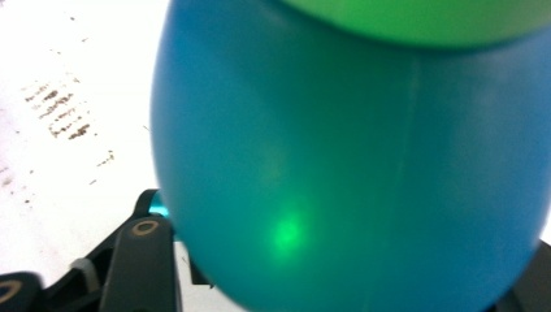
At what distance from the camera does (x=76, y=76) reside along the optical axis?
0.230m

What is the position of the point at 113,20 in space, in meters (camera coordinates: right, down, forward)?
(-0.148, -0.125, 0.258)

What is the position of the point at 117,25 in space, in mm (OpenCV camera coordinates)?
(-143, -118, 255)

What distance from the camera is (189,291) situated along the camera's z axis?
0.168m

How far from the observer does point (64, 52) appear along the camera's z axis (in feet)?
0.787

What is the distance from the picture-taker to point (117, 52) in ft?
0.792

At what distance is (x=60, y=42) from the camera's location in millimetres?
244

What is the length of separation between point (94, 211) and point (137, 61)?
0.419ft

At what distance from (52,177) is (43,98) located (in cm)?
7.2

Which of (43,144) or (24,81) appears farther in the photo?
(24,81)

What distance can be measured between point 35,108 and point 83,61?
5.3cm

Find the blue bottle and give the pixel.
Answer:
(351,168)

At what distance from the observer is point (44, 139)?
205 mm

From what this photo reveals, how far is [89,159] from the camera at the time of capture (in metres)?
0.200

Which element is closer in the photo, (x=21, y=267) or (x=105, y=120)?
(x=21, y=267)

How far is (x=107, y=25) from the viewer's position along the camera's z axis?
0.834 ft

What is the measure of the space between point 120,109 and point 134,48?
0.206ft

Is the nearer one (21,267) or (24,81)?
(21,267)
